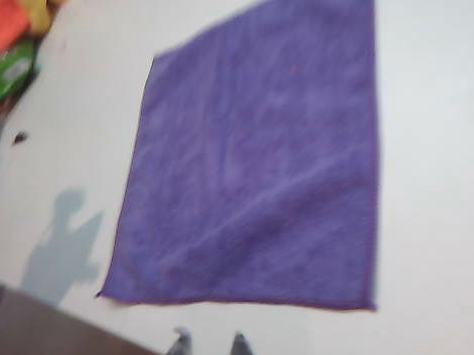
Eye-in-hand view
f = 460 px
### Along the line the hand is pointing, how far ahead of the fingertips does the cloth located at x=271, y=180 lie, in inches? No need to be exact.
Counting only the direction the gripper points, the cloth located at x=271, y=180 is ahead of the jaw tips by 9 in.

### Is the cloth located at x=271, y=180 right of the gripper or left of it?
Measured against the claw, the cloth located at x=271, y=180 lies right.

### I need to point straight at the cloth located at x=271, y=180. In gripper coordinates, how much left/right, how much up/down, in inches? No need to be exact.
To line the gripper up with the cloth located at x=271, y=180 in its own frame, it should move 1 in right and 5 in down.

